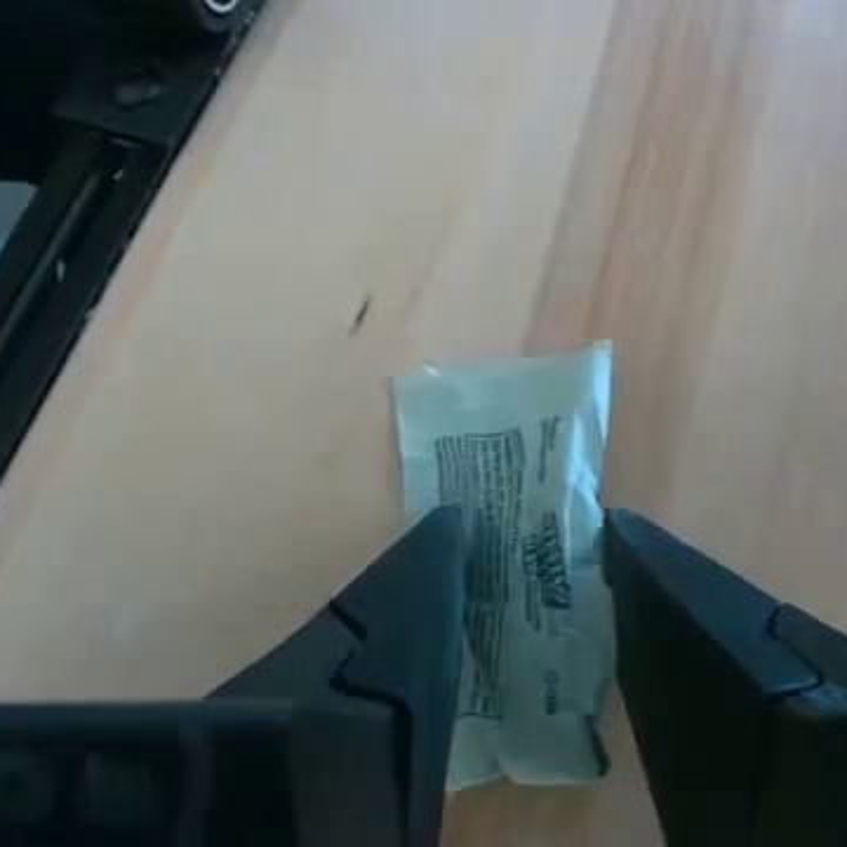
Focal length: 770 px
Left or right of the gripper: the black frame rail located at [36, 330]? Left
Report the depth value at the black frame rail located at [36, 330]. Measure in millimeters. About 120 millimeters
